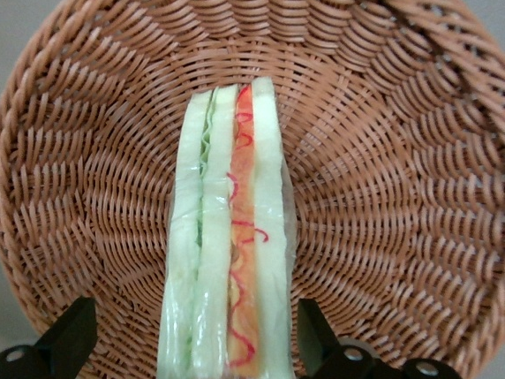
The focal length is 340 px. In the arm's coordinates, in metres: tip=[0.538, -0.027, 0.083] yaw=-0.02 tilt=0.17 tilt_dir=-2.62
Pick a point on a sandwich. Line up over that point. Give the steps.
Sandwich: pixel (228, 241)
Spot straight below the gripper: (199, 303)
Error right in the image ≈ 0.016 m
Error up in the image ≈ 0.039 m
Image right, in the arm's axes = (cos(yaw), sin(yaw)) = (cos(-0.02), sin(-0.02)) = (1.000, -0.020)
Image up, in the arm's axes = (-sin(yaw), cos(yaw)) = (0.020, 1.000)
Move = error right × image right + error up × image up = 0.016 × (1.000, -0.020) + 0.039 × (0.020, 1.000) = (0.017, 0.039) m
Goal = tip + move = (0.538, -0.027) + (0.017, 0.039) = (0.555, 0.012) m
Distance to move = √(0.017² + 0.039²) = 0.043 m
Lined up before the move (within 0.02 m)? 0.043 ≥ 0.02, so no
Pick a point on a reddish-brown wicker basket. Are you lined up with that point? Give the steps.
Reddish-brown wicker basket: pixel (73, 198)
Spot straight below the gripper: (199, 303)
Error right in the image ≈ -0.102 m
Error up in the image ≈ 0.030 m
Image right, in the arm's axes = (cos(yaw), sin(yaw)) = (cos(-0.02), sin(-0.02)) = (1.000, -0.020)
Image up, in the arm's axes = (-sin(yaw), cos(yaw)) = (0.020, 1.000)
Move = error right × image right + error up × image up = -0.102 × (1.000, -0.020) + 0.030 × (0.020, 1.000) = (-0.101, 0.032) m
Goal = tip + move = (0.538, -0.027) + (-0.101, 0.032) = (0.437, 0.005) m
Distance to move = √((-0.101)² + 0.032²) = 0.106 m
Lined up (within 0.02 m)? 0.106 ≥ 0.02, so no
